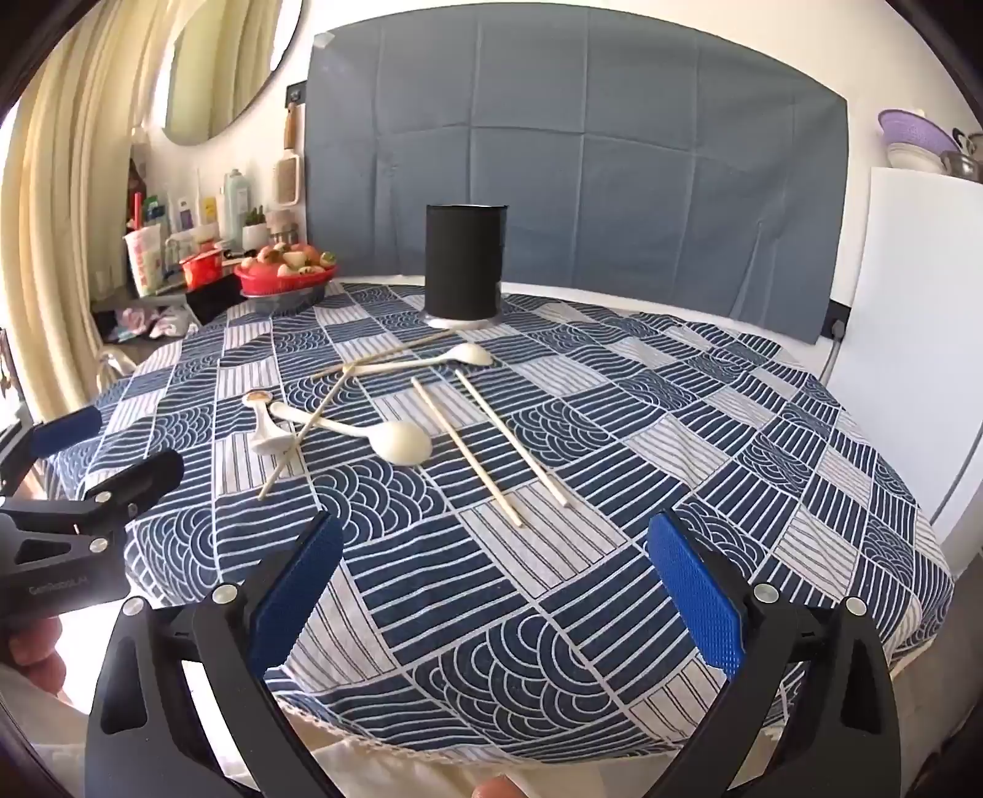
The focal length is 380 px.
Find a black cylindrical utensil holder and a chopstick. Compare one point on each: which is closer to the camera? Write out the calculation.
Black cylindrical utensil holder: pixel (466, 236), depth ≈ 42.0 cm
Chopstick: pixel (435, 411), depth ≈ 30.2 cm
Compare the depths: 30.2 < 42.0
Answer: chopstick
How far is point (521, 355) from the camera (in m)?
0.418
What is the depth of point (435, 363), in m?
0.380
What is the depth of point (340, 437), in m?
0.270
